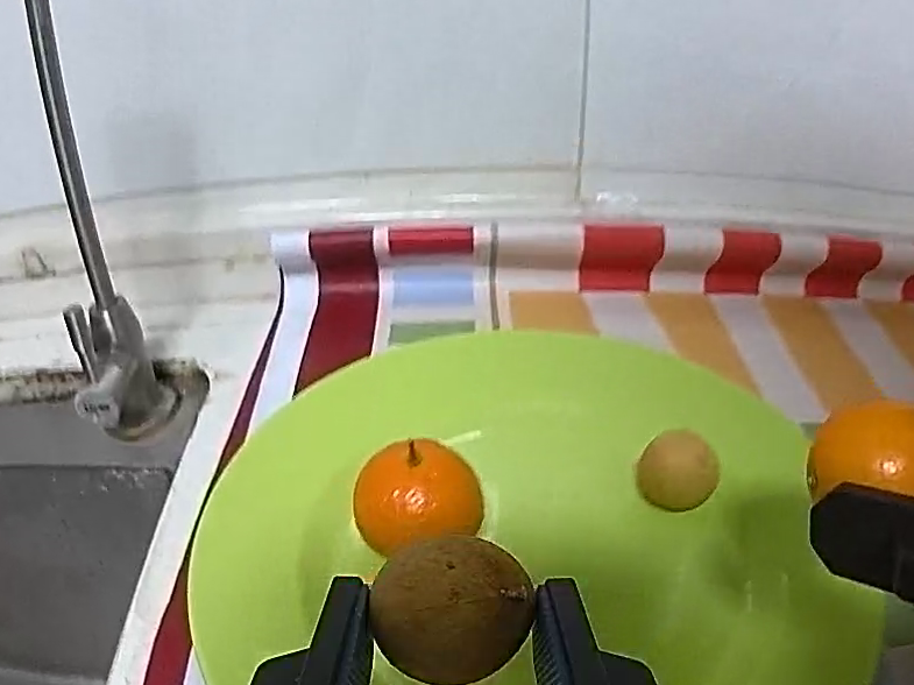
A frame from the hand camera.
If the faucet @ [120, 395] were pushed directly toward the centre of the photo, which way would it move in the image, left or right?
Right.
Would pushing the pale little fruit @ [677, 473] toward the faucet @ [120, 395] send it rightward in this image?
No.
